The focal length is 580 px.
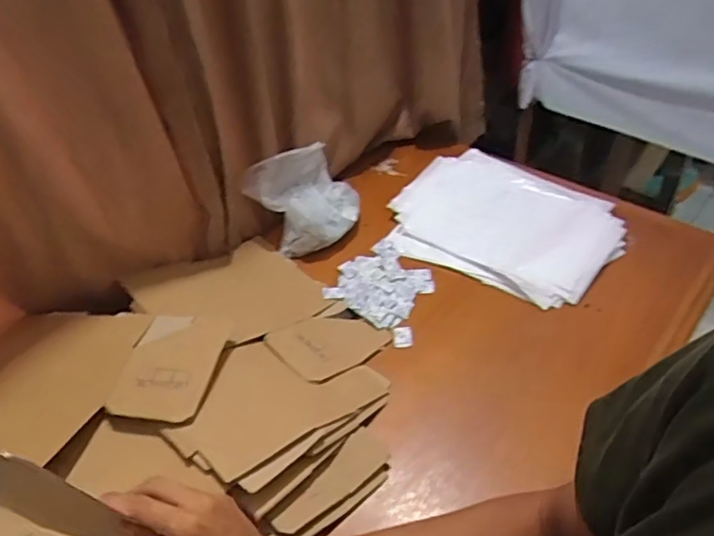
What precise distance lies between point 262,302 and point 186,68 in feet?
1.30

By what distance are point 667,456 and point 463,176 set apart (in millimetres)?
1029

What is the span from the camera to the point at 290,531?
75.7 centimetres

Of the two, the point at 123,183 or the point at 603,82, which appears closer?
the point at 123,183

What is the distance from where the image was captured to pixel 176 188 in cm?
101.3

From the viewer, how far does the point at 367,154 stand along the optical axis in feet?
4.52

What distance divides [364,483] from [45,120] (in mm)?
678

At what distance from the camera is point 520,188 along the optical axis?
1230mm

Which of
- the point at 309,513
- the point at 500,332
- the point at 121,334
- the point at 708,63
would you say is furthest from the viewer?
the point at 708,63

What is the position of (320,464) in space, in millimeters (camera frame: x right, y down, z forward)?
(-51, 275, 814)

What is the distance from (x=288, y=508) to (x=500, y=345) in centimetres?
46.0

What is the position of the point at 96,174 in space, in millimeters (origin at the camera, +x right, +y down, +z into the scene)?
(-409, -147, 910)

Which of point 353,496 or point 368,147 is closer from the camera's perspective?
point 353,496

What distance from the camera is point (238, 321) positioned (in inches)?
38.07

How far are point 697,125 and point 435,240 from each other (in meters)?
0.68

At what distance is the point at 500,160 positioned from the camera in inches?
51.52

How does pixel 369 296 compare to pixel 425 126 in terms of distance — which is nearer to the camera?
pixel 369 296

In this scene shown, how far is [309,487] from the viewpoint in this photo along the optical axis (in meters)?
0.79

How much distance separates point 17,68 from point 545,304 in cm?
88.8

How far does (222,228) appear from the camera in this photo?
3.693 feet

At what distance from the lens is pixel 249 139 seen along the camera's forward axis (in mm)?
1091

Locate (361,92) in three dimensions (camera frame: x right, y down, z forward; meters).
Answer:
(0.010, -0.370, 1.225)

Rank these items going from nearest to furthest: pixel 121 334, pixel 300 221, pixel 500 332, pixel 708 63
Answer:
pixel 121 334 < pixel 500 332 < pixel 300 221 < pixel 708 63
